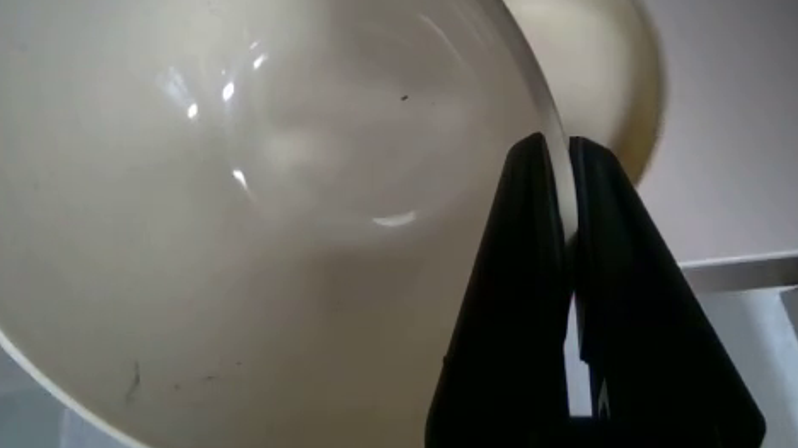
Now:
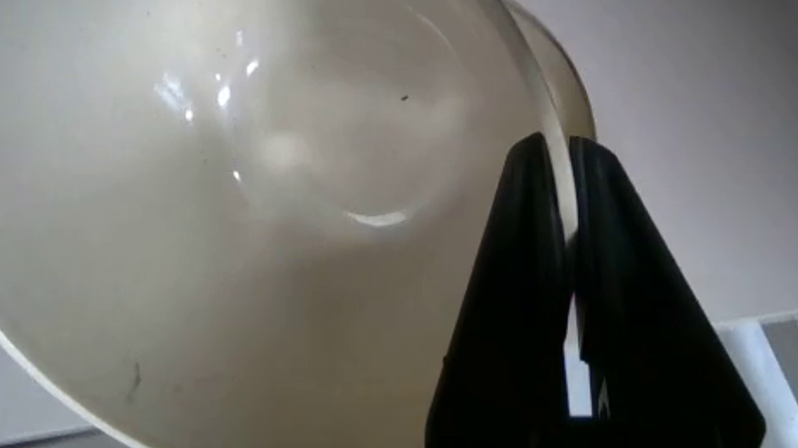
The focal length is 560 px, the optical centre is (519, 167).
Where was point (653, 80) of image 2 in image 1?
[715, 26]
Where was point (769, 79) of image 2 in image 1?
out of view
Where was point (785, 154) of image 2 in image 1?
out of view
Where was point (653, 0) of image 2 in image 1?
out of view
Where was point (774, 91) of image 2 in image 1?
out of view
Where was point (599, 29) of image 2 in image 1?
out of view
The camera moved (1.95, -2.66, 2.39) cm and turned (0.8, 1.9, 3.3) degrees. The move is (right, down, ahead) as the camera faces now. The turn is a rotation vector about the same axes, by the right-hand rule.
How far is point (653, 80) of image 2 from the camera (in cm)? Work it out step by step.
Same point in image 1: (715, 26)
Lens distortion: small
Corrected for the turn = (715, 26) rotated by (-0.8, -1.9, -3.3) degrees = (686, 25)
Disparity in y = 25 - 80 = -55 px
Pixels from centre = 25 - 167 = -142 px
Depth = (focal length * move down - pixels from centre * move ahead) / disparity = (560 * (-2.66) - (-142) * 2.39) / (-55) = (-1489.6 - (-339.38)) / (-55) = -1150.22 / (-55) = 20.9 cm
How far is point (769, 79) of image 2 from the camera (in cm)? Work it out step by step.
Same point in image 1: out of view, so can't triangulate
Estimated depth ~ 19.7 cm
